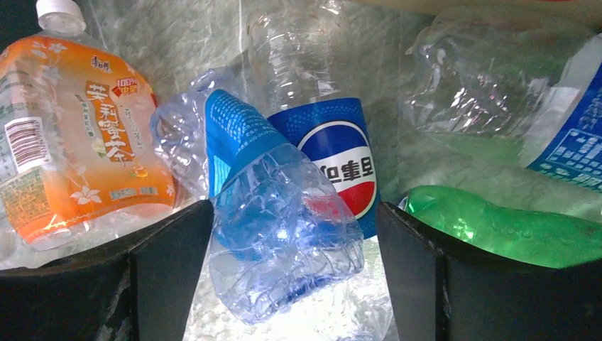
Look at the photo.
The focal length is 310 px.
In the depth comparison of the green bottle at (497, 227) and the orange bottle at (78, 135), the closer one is the green bottle.
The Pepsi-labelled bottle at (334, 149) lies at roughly 160 millimeters from the camera.
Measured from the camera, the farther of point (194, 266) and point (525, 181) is point (525, 181).
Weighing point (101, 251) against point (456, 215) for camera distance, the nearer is point (101, 251).
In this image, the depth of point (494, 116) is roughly 128 millimeters.
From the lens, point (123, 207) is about 215 millimeters away.
